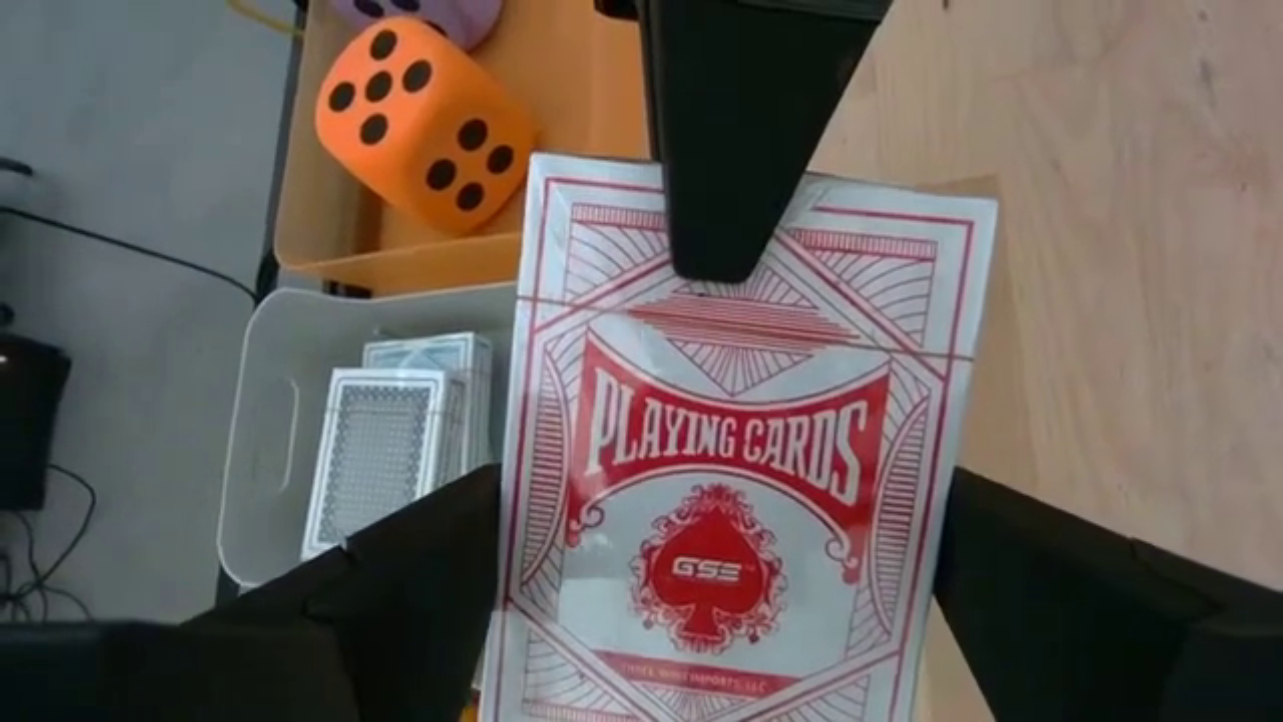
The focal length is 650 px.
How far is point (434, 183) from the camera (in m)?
0.327
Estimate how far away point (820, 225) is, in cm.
9.1
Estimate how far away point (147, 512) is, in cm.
163.6
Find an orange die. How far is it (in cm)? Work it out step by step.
Pixel: (425, 125)
Edge pixels: (372, 190), (477, 63)
Size in the image = √((477 - 372)² + (190 - 63)²) = 165 px
Real size ≈ 8.1 cm
Depth = focal length × real size / size in the image = 650 × 8.1 / 165 = 31.9 cm
